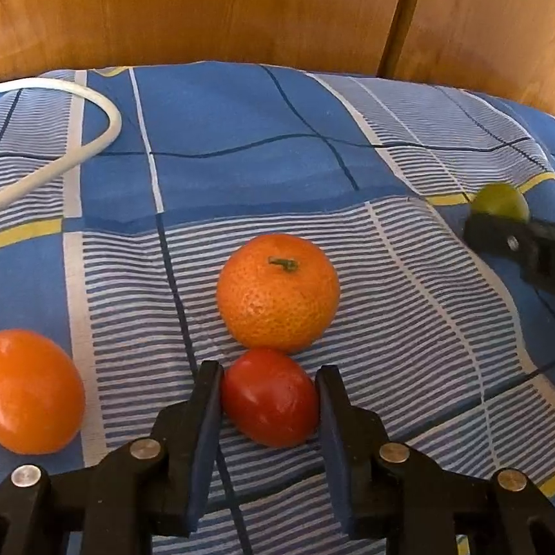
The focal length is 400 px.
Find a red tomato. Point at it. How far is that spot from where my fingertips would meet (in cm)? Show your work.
Where the fingertips would meet: at (266, 374), depth: about 13.1 cm
Red tomato: at (269, 398), depth: about 10.5 cm
Forward = object depth - fingertip depth = 10.5 - 13.1 = -2.6 cm
Right of the fingertips: about 0.1 cm
Down from the fingertips: about 0.0 cm
Total distance = sqrt(forward^2 + right^2 + down^2) = sqrt((-2.6)^2 + 0.1^2 + 0.0^2) = 2.6 cm
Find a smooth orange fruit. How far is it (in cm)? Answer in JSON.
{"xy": [26, 391], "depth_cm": 8.4}
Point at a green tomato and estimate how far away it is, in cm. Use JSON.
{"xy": [501, 201], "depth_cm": 17.2}
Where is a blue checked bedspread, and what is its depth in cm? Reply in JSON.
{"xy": [271, 145], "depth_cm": 20.2}
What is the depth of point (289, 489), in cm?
10.3
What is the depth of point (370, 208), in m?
0.184
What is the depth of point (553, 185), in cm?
22.0
